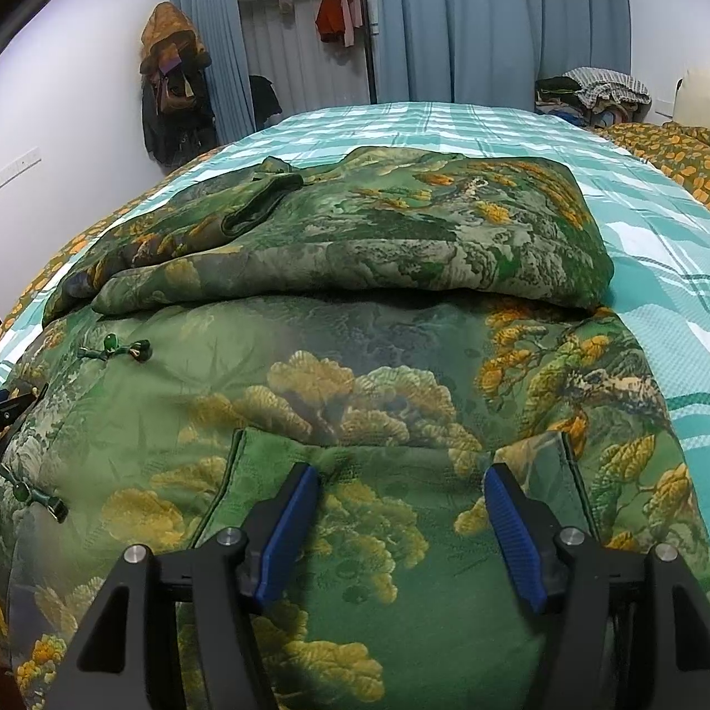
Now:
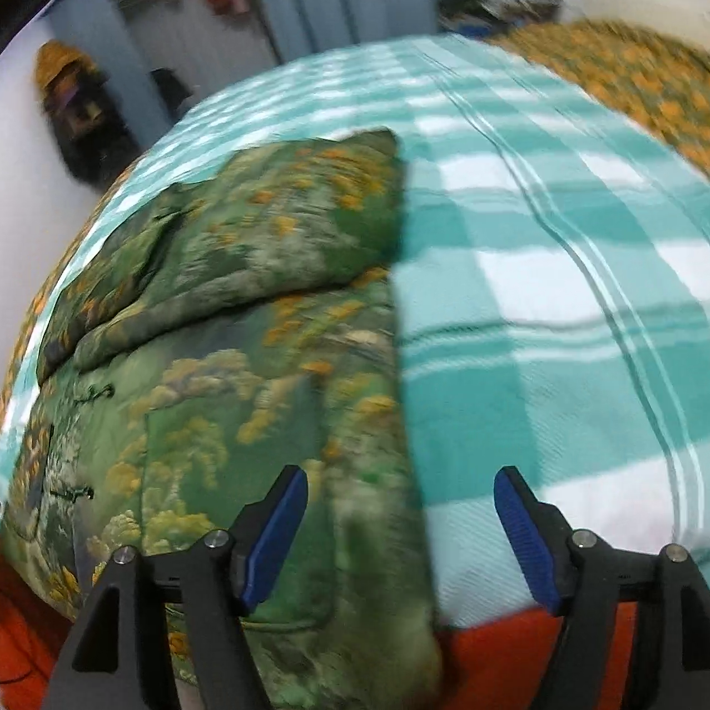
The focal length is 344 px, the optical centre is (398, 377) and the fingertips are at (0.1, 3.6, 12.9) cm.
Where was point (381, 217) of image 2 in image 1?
[600, 248]
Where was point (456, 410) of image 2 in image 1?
out of view
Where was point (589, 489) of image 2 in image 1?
out of view
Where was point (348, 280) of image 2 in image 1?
[591, 308]
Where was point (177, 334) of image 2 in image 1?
[296, 304]
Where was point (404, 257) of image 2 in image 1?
[619, 307]
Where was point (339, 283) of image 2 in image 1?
[578, 310]
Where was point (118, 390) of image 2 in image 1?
[159, 354]
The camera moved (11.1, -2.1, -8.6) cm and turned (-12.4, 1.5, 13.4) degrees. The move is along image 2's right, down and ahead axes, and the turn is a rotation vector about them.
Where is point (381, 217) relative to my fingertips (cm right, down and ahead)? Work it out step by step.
Match in image 1: (600, 248)
Lens distortion: too large to triangulate
Depth ≈ 24.5 cm
Right of the camera ≈ -1.4 cm
Down from the camera ≈ -12.4 cm
From the fingertips = (right, down, depth) − fingertips = (-1.4, -12.4, 24.5) − (0.1, 3.6, 12.9) = (-1.5, -16.0, 11.6) cm
Is that point where the fingertips would close? no
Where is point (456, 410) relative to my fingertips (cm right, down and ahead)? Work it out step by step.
Match in image 1: out of view, so can't triangulate
Depth ≈ 17.9 cm
Right of the camera = (x − centre x) × depth / focal length = (456 − 398) × 17.9 / 344 = 3.0 cm
Down from the camera = (y − centre y) × depth / focal length = (410 − 377) × 17.9 / 344 = 1.7 cm
From the fingertips = (right, down, depth) − fingertips = (3.0, 1.7, 17.9) − (0.1, 3.6, 12.9) = (2.9, -1.9, 5.0) cm
Is that point where the fingertips would close? no
